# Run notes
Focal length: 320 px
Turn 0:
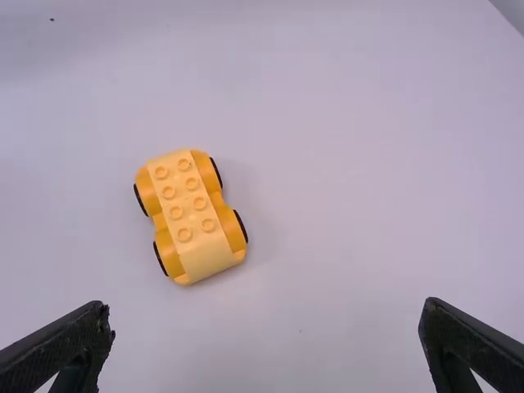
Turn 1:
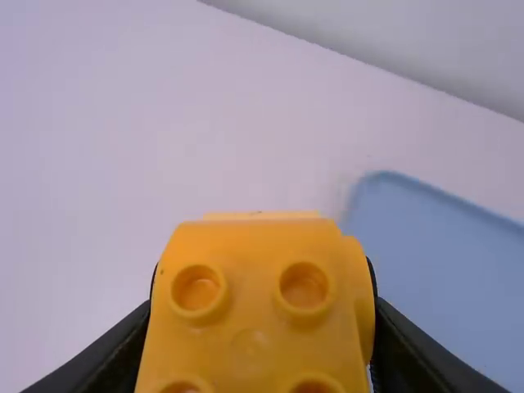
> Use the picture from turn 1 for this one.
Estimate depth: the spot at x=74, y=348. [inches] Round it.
8
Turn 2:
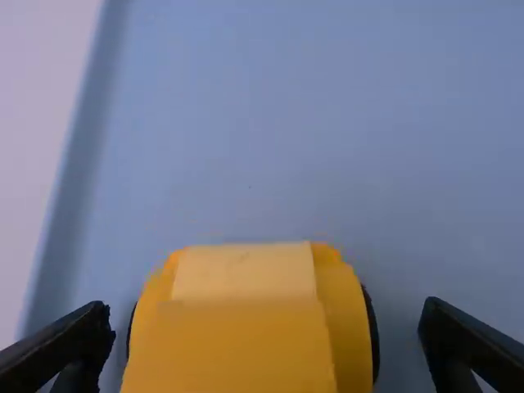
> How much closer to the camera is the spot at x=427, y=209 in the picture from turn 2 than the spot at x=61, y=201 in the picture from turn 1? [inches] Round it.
5
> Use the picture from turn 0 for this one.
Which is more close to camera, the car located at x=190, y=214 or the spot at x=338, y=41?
car located at x=190, y=214
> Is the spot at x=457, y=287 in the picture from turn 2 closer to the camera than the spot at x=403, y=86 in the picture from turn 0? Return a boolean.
True
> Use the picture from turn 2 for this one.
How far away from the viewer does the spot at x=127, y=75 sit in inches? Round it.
6
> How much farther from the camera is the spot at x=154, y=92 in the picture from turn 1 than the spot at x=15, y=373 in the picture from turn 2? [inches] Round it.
10
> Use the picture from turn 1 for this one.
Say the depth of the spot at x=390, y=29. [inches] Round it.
13
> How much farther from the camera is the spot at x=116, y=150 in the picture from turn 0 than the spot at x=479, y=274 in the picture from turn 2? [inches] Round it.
6
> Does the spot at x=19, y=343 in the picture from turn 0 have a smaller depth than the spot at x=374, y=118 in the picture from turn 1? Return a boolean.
True
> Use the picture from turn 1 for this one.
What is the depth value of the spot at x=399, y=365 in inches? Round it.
3
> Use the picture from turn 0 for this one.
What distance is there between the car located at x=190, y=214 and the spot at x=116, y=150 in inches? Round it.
4
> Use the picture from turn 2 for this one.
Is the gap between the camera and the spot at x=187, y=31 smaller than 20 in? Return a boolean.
True
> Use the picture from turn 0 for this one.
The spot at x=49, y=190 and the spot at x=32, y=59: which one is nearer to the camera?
spot at x=49, y=190
